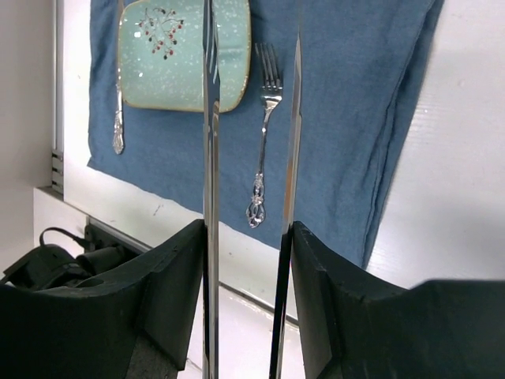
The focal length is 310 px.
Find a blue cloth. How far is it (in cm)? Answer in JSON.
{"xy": [367, 46], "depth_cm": 27.9}
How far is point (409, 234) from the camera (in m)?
0.288
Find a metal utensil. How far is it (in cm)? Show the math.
Location: (271, 95)
Opposite edges: (260, 222), (270, 44)
Apparent size = √((270 − 260)² + (222 − 44)²) = 178 px
True size ≈ 19.6 cm
Distance = focal length × true size / apparent size = 310 × 19.6 / 178 = 34.1 cm
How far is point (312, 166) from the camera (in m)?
0.322
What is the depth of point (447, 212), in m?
0.269
